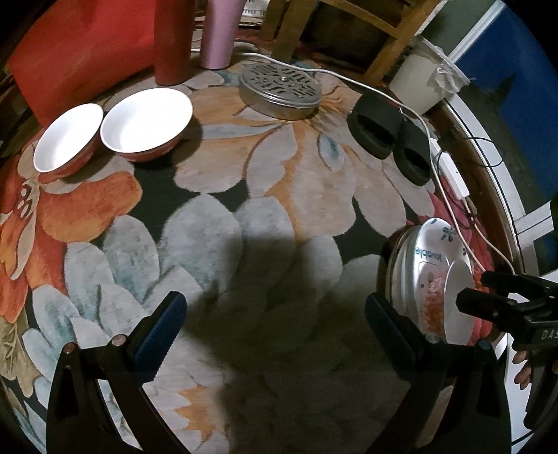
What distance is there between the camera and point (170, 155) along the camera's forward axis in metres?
0.220

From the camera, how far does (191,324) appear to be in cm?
16.9

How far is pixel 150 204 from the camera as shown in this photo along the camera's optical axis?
0.195m

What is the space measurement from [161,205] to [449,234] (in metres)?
0.382

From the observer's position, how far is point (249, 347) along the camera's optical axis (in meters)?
0.178

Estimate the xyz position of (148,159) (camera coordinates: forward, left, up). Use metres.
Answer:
(0.191, 0.139, 0.078)

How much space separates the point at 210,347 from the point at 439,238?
1.067 ft

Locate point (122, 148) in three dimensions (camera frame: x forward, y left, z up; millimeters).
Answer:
(185, 180, 96)

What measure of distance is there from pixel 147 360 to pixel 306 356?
0.166m

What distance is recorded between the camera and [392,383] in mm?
198

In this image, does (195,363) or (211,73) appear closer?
(195,363)

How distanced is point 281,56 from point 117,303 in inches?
20.17

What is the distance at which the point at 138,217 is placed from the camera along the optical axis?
0.186 meters

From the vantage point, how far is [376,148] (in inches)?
12.48

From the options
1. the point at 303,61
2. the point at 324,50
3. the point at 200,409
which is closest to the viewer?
the point at 200,409

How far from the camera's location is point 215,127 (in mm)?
254

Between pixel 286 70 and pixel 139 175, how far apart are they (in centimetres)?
30.0

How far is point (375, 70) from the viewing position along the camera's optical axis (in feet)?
1.356

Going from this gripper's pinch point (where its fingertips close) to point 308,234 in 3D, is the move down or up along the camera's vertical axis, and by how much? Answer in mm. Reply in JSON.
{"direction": "up", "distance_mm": 32}

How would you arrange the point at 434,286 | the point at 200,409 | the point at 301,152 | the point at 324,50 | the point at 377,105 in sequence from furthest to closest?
1. the point at 324,50
2. the point at 377,105
3. the point at 301,152
4. the point at 434,286
5. the point at 200,409

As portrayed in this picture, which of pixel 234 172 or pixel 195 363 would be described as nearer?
pixel 195 363

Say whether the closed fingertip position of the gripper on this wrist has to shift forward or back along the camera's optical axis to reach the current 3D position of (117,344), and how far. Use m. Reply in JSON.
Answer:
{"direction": "back", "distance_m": 0.071}

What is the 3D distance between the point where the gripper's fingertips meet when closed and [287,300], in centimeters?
8.1

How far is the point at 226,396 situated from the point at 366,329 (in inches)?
6.62

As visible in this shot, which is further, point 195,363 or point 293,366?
point 293,366

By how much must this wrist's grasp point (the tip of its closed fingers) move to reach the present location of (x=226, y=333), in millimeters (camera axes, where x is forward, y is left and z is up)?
(45, 47, -57)

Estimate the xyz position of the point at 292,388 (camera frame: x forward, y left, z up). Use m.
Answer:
(0.172, -0.014, -0.154)
